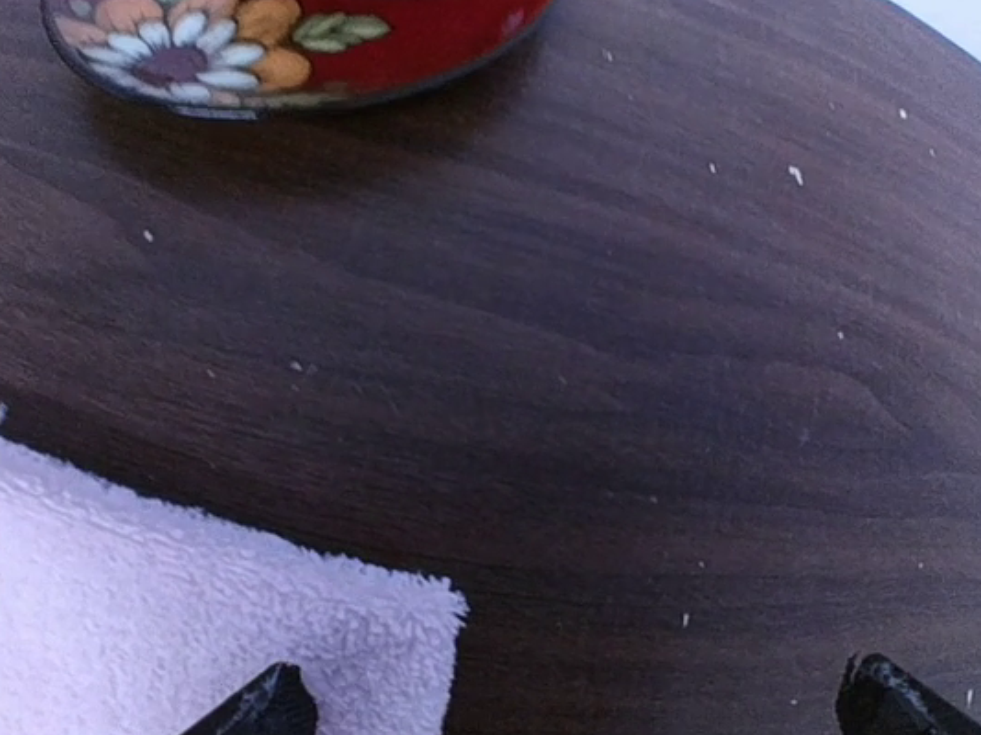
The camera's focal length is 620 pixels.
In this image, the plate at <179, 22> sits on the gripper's left.
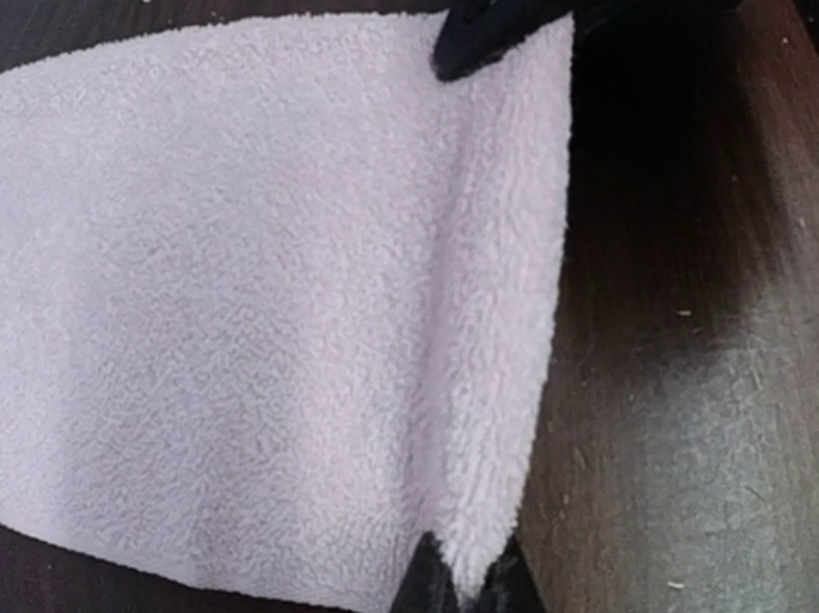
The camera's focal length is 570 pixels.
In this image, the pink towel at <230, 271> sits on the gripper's left.
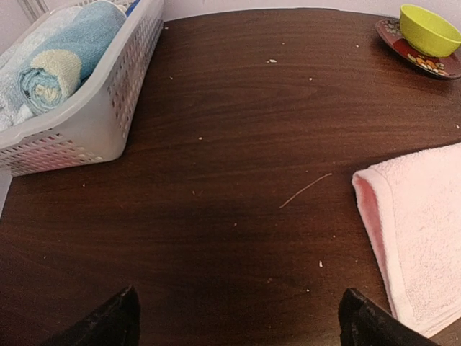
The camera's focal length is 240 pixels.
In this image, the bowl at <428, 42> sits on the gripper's right.
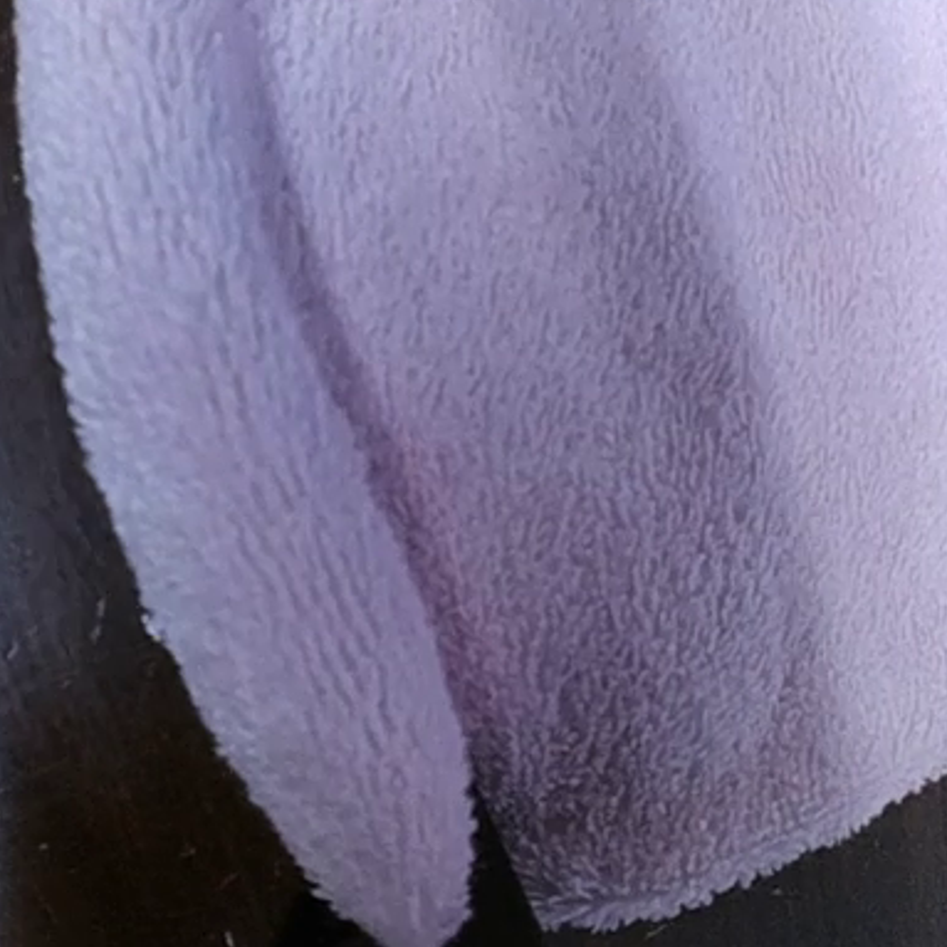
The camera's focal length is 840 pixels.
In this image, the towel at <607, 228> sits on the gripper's right.
